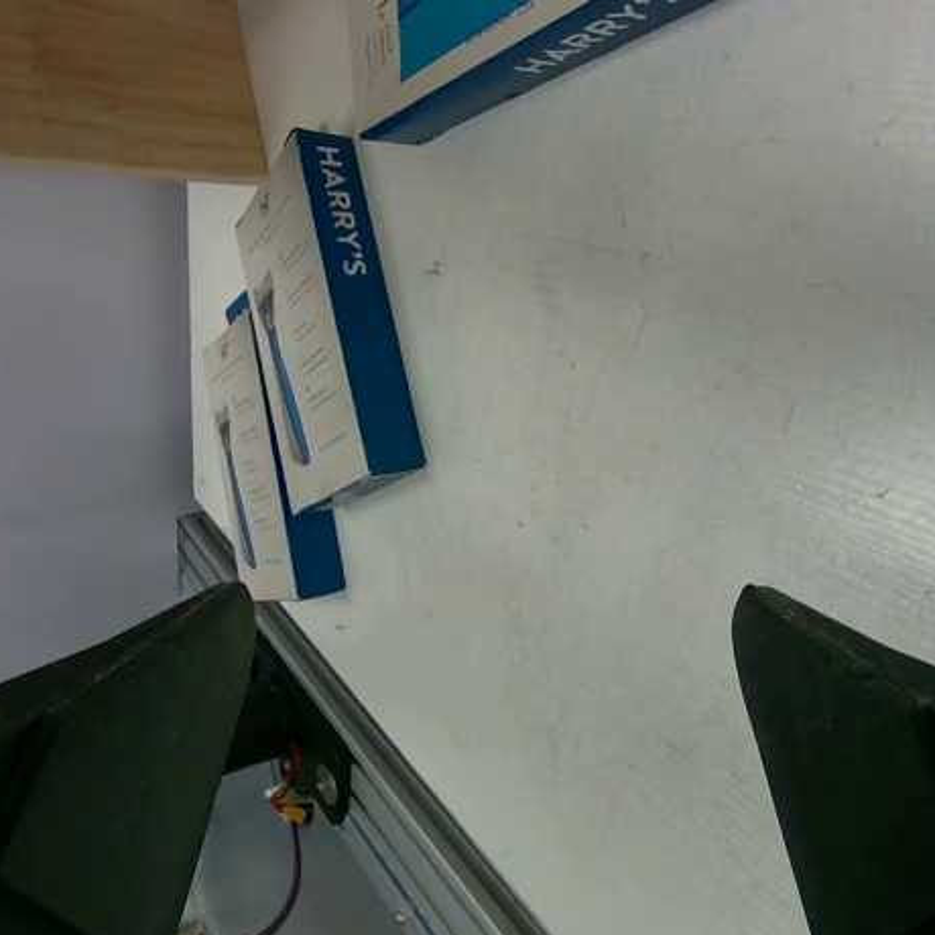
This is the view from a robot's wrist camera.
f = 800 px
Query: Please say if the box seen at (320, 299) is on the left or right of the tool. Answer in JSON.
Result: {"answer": "left"}
